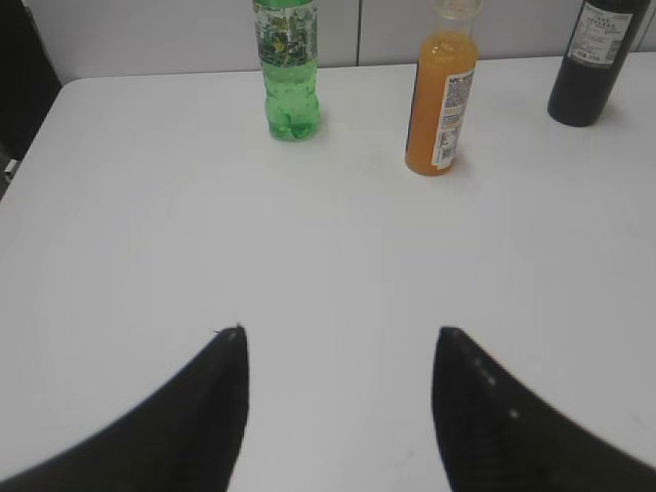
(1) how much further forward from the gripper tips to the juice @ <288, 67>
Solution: 16.4 inches
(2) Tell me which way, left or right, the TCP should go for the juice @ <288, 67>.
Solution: left
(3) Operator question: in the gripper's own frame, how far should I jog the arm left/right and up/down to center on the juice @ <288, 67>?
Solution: left 1.8 inches, up 2.0 inches
